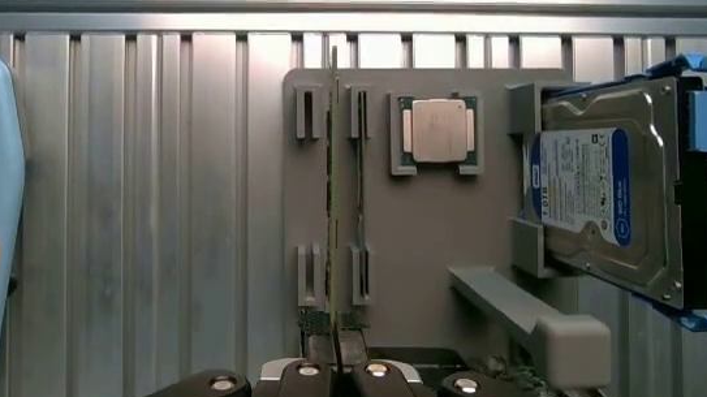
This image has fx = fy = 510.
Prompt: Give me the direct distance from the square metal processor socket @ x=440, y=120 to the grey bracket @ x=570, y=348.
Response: 16.4 cm.

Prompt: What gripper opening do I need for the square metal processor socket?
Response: 3.8 cm.

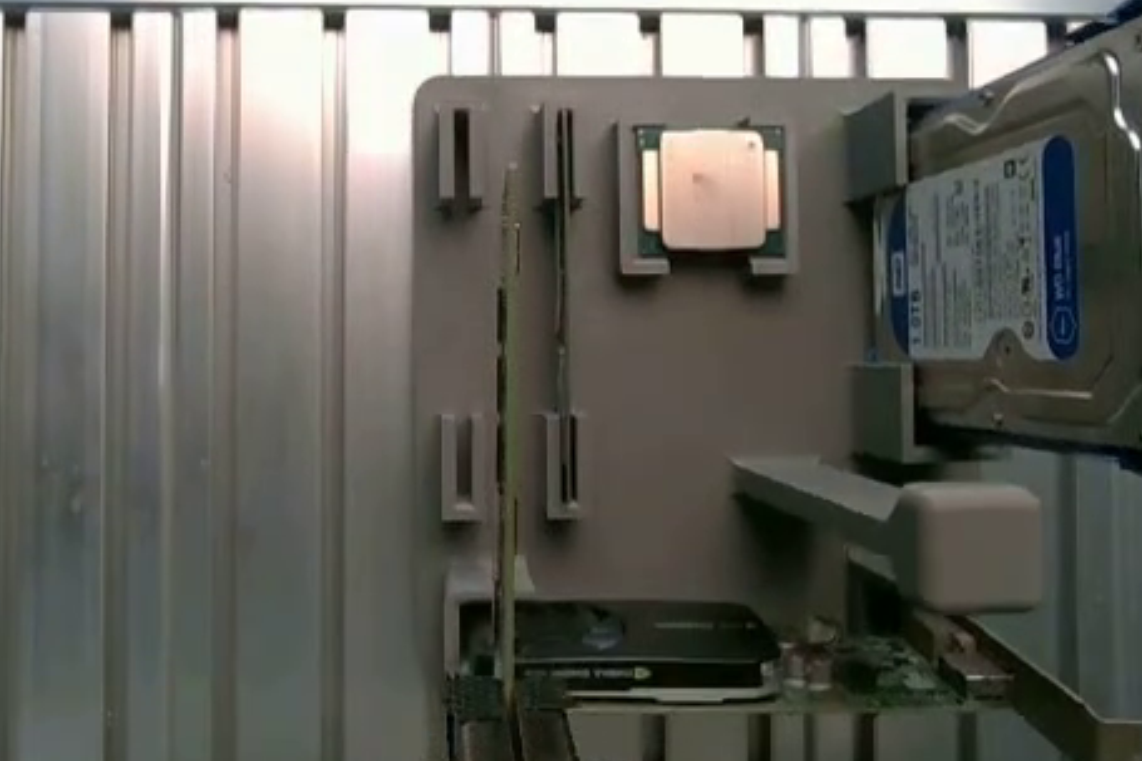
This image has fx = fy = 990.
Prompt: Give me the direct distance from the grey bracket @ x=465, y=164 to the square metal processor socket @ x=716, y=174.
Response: 8.9 cm.

